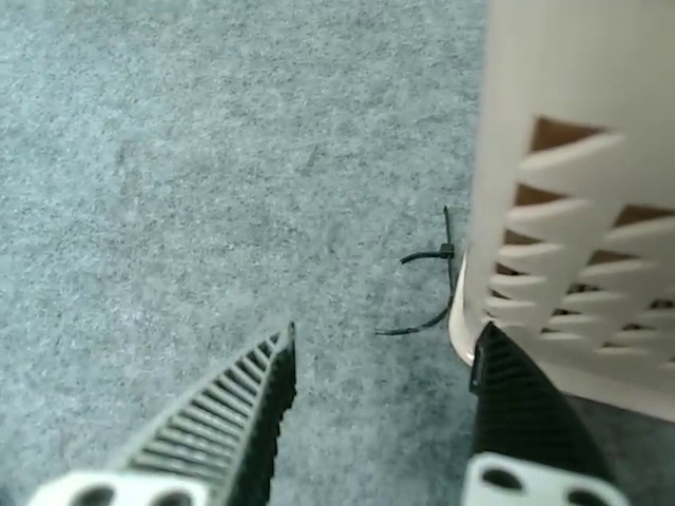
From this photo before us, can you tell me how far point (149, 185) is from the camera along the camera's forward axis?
0.798 ft

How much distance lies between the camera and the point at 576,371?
0.483 ft

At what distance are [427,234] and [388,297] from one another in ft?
0.110

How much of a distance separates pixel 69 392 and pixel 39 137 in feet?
0.507

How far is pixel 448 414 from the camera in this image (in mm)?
172

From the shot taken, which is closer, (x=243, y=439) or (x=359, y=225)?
(x=243, y=439)

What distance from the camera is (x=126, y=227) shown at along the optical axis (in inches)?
9.20

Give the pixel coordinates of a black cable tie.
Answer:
[447,252]

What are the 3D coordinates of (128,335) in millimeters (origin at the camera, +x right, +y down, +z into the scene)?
(-90, 36, 207)

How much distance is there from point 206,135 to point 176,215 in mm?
49

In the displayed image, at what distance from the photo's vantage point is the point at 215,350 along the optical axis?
19.8 cm

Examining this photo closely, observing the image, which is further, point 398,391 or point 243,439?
point 398,391

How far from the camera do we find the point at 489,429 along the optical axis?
3.40 inches

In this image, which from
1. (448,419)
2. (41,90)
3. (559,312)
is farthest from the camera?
(41,90)

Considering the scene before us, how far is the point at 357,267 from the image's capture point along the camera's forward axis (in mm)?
204

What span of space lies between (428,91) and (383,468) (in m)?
0.176

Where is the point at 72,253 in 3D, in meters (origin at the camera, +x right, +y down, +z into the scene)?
(-0.127, 0.001, 0.232)

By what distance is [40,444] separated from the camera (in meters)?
0.192
